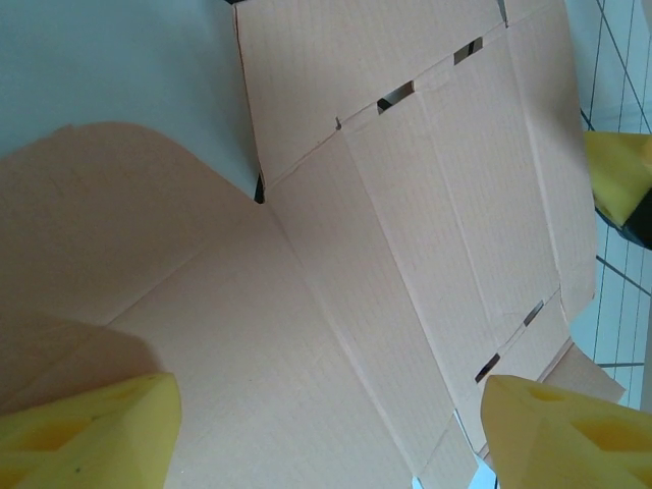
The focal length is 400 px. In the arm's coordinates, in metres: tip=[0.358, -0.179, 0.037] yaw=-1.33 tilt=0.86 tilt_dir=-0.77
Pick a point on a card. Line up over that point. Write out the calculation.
Card: pixel (336, 307)
Where the gripper would land: (257, 363)
Offset right in the picture ~ 0.033 m
Offset up in the picture ~ 0.012 m
Picture right, in the arm's axes = (cos(yaw), sin(yaw)) = (cos(-1.33), sin(-1.33)) = (0.238, -0.971)
Picture up, in the arm's axes = (-sin(yaw), cos(yaw)) = (0.971, 0.238)
Move = offset right * picture right + offset up * picture up = 0.033 * (0.238, -0.971) + 0.012 * (0.971, 0.238) = (0.020, -0.029) m
Target = tip + move = (0.358, -0.179) + (0.020, -0.029) = (0.378, -0.208) m
Distance to move = sqrt(0.020**2 + (-0.029)**2) = 0.035 m
Lined up already (within 0.02 m)? 0.035 >= 0.02, so no
